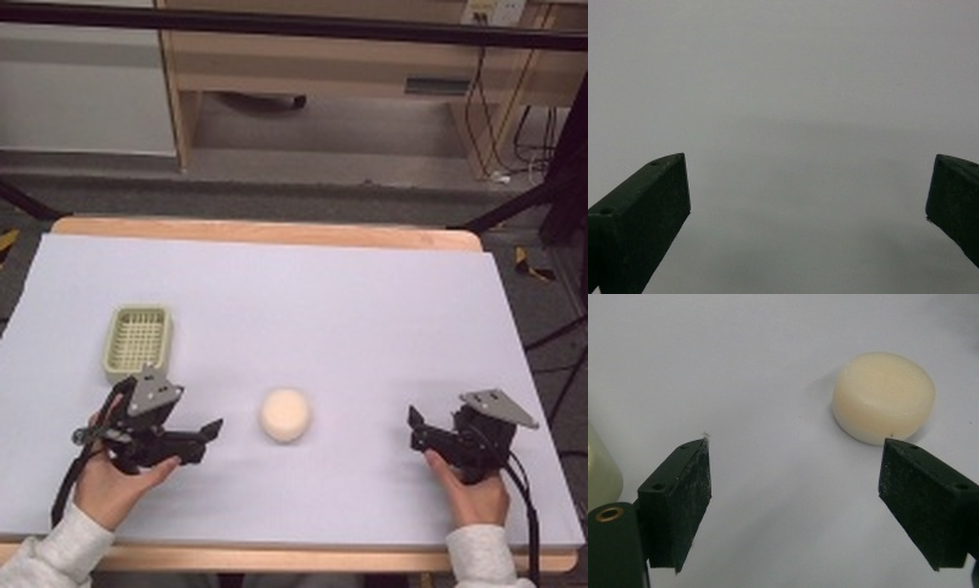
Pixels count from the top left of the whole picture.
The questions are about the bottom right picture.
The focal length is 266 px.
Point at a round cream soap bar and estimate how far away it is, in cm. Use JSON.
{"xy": [881, 397], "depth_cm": 16.9}
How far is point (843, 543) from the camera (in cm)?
15.1
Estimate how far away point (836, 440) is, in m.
0.191
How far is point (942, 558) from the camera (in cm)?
7.1
